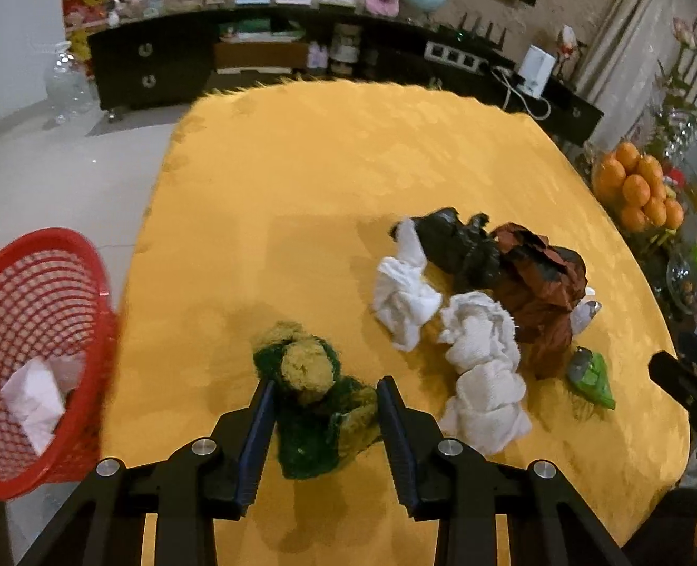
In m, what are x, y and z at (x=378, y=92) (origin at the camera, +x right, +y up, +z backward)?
(0.050, 0.296, -0.442)

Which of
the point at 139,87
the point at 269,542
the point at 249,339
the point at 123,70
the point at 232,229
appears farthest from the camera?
the point at 139,87

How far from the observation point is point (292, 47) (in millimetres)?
992

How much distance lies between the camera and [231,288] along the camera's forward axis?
0.642ft

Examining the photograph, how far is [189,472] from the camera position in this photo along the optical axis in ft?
0.19

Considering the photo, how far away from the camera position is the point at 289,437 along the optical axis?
109 mm

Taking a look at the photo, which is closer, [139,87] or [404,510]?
[404,510]

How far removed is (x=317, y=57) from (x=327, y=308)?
1.42 meters

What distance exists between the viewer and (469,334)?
168 millimetres

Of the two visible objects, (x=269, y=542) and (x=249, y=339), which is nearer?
(x=269, y=542)

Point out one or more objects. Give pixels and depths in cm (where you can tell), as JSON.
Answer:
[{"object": "brown-red bag", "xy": [539, 288], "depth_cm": 17.1}, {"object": "black bag", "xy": [454, 242], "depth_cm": 18.6}, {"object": "white tissue", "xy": [402, 294], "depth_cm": 18.0}, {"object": "red mesh basket", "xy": [60, 237]}]

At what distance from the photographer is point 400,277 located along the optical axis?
7.21 inches

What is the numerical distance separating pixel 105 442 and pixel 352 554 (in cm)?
14.3

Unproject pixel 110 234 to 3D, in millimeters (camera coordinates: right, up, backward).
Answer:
(-605, 138, -670)

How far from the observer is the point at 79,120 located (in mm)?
995

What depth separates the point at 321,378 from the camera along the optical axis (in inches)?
4.35

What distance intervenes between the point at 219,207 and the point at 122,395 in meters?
0.16
